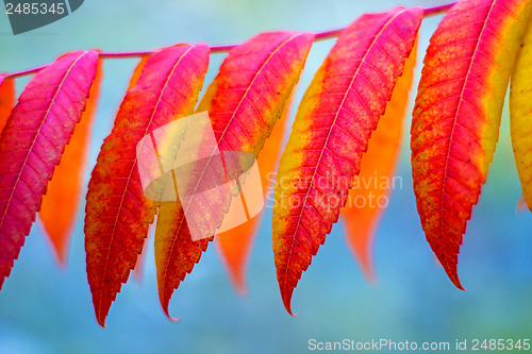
the spot at x=76, y=108 depth beyond the orange leaflet at x=335, y=135 = 0.03 meters
sensor-to-spot at x=2, y=157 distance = 0.21 meters
the spot at x=137, y=123 camera range = 0.21 meters
the spot at x=120, y=202 distance from lens = 0.20 meters
